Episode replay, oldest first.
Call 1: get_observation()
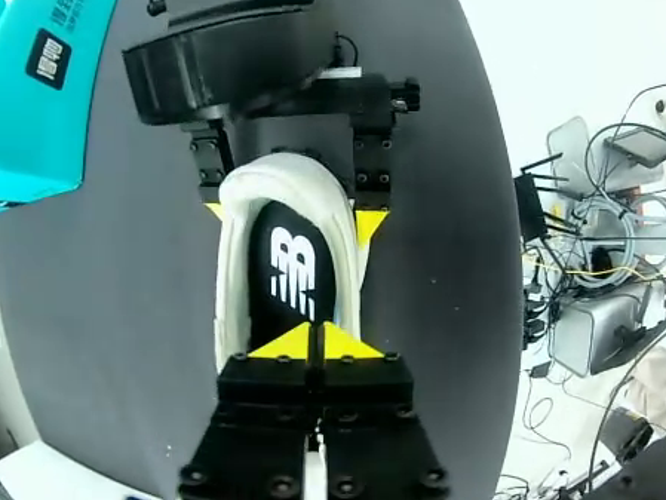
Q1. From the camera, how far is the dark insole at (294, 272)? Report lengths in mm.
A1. 198 mm

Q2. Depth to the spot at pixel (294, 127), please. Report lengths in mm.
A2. 232 mm

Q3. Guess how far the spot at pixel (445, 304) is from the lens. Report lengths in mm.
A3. 232 mm

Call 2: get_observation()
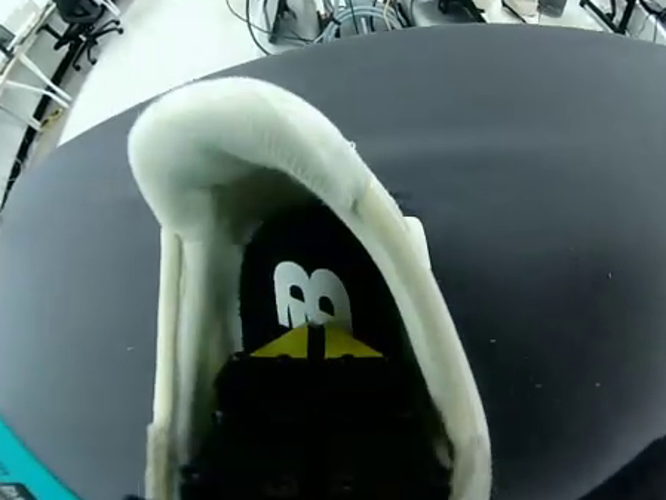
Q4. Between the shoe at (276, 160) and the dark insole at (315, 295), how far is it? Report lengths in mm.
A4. 62 mm

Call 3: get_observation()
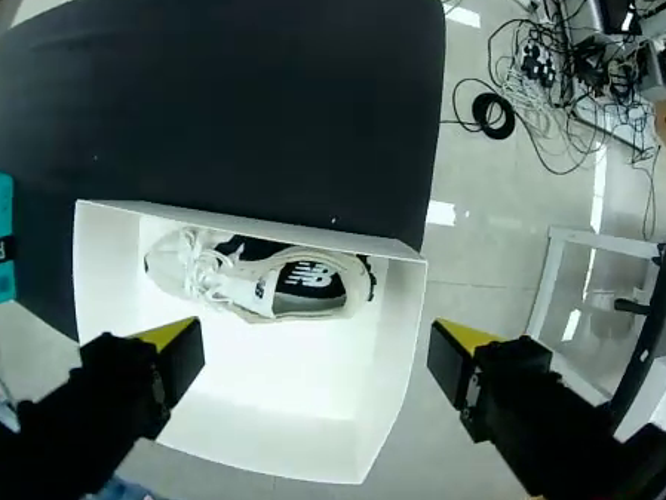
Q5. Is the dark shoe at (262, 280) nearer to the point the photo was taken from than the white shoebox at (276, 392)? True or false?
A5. True

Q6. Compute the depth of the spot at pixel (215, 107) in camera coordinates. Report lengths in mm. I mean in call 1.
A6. 74 mm

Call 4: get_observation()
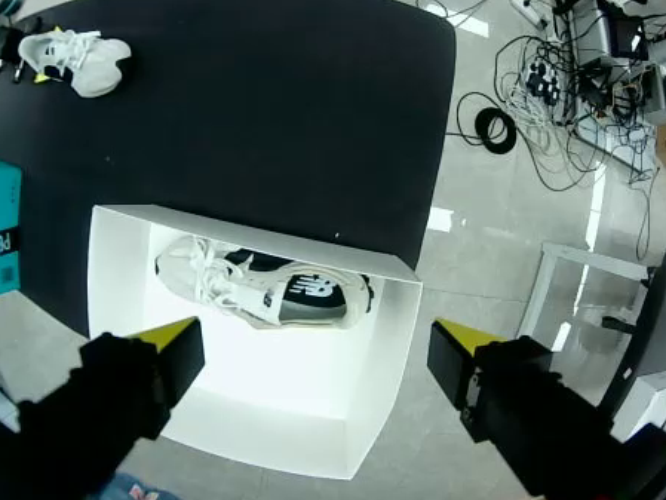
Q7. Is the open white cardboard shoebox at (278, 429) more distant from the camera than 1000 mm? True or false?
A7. False

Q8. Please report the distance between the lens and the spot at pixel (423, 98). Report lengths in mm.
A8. 397 mm

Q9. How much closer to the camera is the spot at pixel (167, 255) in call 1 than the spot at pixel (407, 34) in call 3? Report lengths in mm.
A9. 111 mm

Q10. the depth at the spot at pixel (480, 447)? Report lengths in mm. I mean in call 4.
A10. 1443 mm

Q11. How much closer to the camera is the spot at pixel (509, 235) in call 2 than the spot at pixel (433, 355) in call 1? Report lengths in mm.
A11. 93 mm

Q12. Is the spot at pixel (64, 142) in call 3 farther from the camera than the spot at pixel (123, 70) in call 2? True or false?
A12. False

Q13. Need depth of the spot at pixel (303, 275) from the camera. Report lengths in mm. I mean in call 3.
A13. 369 mm

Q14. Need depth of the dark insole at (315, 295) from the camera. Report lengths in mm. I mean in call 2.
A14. 111 mm

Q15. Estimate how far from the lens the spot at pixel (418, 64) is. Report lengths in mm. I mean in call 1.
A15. 223 mm

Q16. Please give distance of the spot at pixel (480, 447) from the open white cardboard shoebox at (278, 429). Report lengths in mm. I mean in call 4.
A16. 1668 mm

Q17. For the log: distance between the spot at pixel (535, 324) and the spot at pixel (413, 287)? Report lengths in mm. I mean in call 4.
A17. 1299 mm

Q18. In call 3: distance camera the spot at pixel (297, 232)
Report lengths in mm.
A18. 324 mm

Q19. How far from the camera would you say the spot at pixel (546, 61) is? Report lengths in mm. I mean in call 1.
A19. 888 mm

